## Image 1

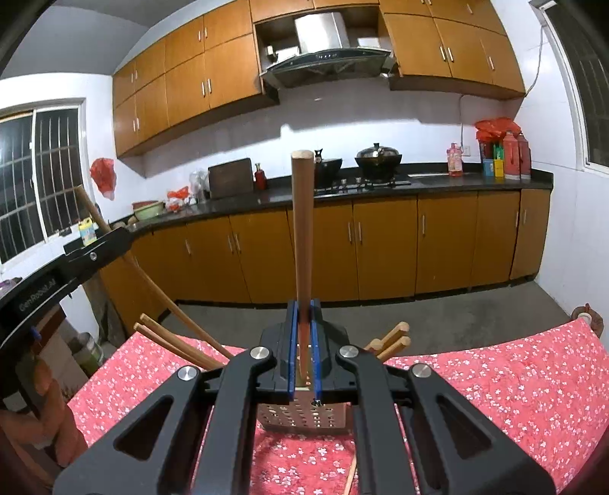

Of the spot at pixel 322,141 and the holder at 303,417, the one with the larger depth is the spot at pixel 322,141.
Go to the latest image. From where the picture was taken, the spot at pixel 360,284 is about 4.8 feet away.
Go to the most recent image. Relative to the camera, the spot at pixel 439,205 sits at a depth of 3.9 feet.
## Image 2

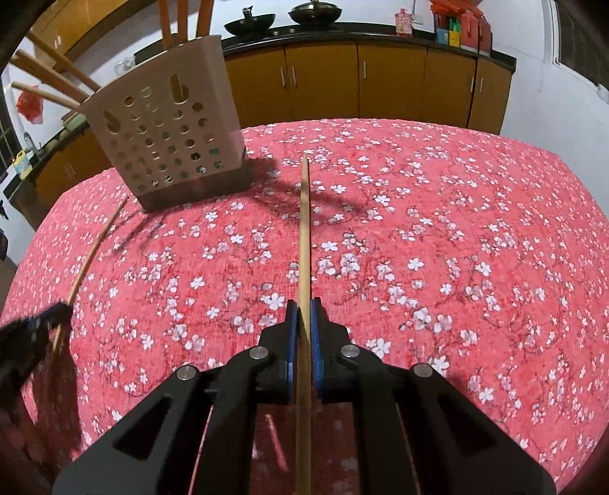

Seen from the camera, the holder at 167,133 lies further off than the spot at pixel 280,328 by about 0.2 feet.
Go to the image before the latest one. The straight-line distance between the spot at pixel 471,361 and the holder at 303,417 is 1.0 feet.
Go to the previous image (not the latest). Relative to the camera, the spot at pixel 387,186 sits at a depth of 4.2 feet.
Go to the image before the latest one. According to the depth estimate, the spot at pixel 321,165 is 4.5 feet from the camera.
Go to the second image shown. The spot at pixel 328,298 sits 0.4 feet from the camera.
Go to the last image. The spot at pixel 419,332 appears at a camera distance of 0.4 feet.
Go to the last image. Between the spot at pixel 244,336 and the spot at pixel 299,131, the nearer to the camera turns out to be the spot at pixel 244,336.
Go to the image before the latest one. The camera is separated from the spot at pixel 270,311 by 5.3 feet.
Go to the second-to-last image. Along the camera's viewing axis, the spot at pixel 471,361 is 1.0 feet out.
